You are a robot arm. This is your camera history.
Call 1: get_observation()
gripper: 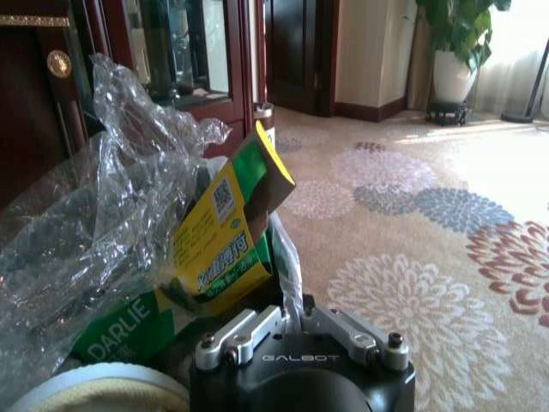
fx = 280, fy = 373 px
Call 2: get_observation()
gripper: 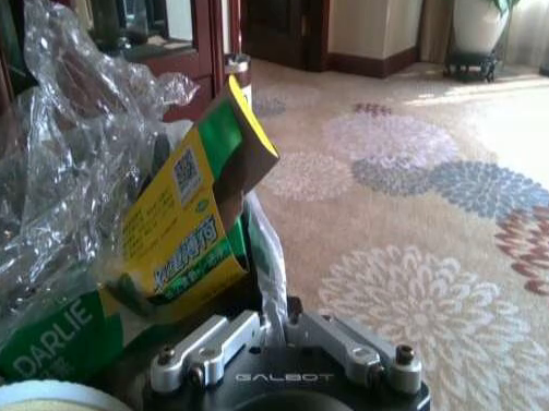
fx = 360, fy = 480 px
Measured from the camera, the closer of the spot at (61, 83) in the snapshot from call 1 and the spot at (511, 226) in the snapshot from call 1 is the spot at (61, 83) in the snapshot from call 1.
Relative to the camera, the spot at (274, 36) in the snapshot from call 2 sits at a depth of 2.7 m.
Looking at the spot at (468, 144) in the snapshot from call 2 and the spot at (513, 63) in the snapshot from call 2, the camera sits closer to the spot at (468, 144) in the snapshot from call 2.
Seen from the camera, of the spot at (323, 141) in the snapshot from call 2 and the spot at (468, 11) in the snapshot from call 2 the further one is the spot at (468, 11) in the snapshot from call 2.
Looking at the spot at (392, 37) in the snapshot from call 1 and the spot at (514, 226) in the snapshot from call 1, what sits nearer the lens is the spot at (514, 226) in the snapshot from call 1.
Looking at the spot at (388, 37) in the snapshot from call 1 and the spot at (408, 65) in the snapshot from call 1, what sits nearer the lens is the spot at (388, 37) in the snapshot from call 1.
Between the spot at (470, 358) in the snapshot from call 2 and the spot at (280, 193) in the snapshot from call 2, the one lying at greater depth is the spot at (280, 193) in the snapshot from call 2.
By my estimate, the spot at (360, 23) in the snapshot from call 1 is 2.3 m from the camera.
